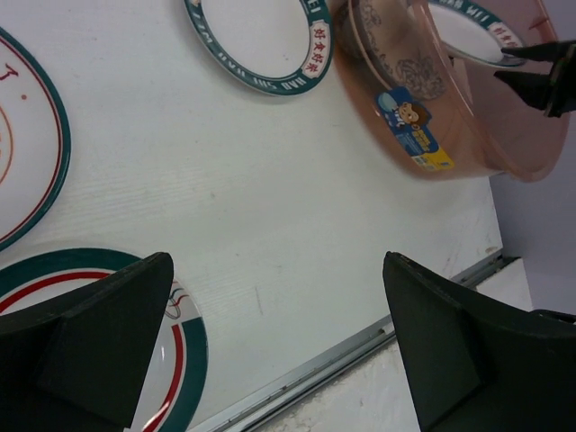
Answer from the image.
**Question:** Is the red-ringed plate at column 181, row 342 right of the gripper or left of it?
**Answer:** Left.

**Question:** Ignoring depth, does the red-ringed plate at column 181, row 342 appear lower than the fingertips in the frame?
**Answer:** Yes.

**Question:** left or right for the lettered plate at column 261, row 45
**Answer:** Left.

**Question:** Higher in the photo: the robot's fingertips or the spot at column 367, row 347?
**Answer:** The robot's fingertips.

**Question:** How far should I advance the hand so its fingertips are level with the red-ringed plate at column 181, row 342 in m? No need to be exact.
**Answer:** 0.03 metres.

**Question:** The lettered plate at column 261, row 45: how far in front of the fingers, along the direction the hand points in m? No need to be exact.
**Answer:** 0.33 metres.

